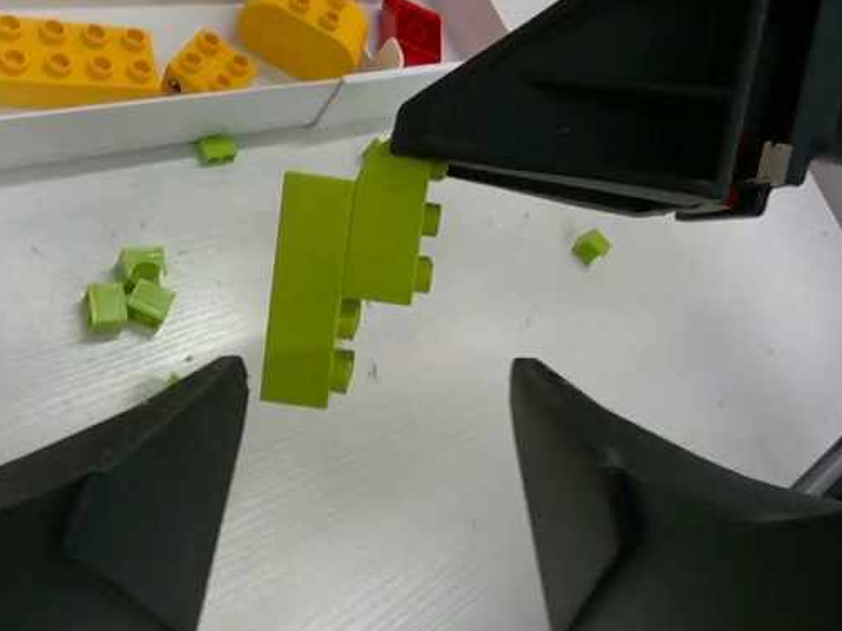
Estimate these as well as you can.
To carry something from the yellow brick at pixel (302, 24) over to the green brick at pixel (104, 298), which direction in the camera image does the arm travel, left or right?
left
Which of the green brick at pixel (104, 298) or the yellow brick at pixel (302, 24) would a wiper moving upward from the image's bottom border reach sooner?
the green brick
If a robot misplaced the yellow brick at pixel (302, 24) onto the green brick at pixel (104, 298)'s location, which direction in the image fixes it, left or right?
right
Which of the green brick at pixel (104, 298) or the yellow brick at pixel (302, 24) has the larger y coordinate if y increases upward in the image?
the yellow brick
